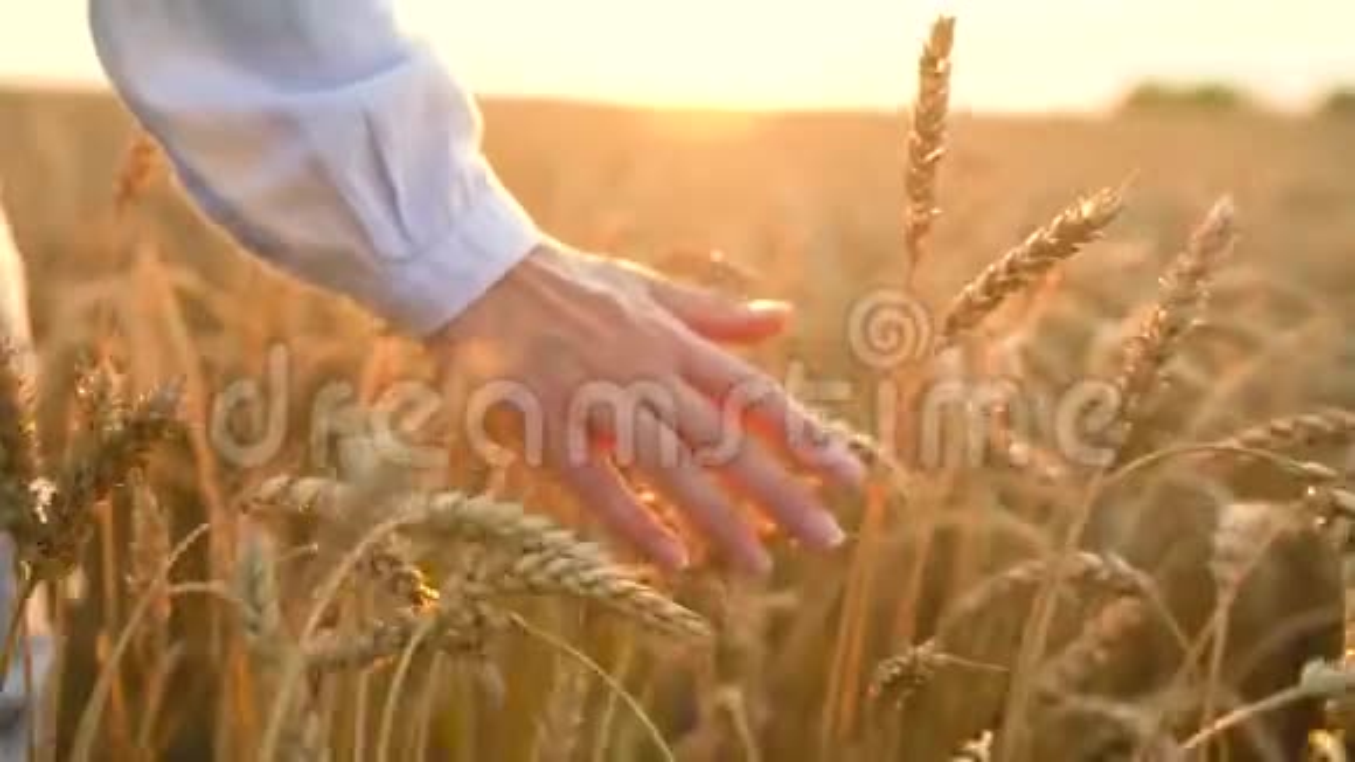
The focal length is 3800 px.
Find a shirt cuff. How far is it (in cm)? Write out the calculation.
Pixel: (456, 265)
Edge pixels: (388, 321), (522, 209)
Size in the image = sqrt((522 - 388)^2 + (321 - 209)^2) = 175 px
True size ≈ 7.5 cm
Distance from the camera = focal length * true size / size in the image = 3800 * 7.5 / 175 = 162.9 cm
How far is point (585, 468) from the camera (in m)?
1.587
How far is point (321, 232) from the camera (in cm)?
165.6
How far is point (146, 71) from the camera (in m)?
1.630
